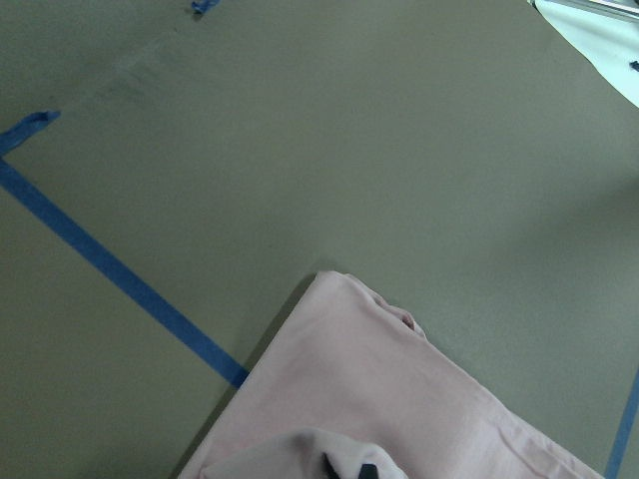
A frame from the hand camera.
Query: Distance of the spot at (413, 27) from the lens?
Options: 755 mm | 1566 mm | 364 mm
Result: 364 mm
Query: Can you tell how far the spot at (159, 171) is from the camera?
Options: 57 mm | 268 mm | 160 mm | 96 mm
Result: 268 mm
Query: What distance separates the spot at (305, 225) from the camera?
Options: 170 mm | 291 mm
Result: 291 mm
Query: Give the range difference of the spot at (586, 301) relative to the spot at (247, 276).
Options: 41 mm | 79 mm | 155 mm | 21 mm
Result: 79 mm
